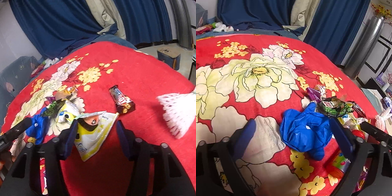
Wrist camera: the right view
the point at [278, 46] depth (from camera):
32 centimeters.
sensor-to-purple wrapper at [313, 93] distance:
18 centimeters.
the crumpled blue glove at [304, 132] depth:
11 centimeters.
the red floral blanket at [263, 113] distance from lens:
13 centimeters.
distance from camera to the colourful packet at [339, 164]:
10 centimeters.
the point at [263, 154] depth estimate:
9 centimeters.
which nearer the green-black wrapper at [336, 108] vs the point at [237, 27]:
The green-black wrapper at [336, 108].
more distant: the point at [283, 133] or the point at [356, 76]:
The point at [356, 76].
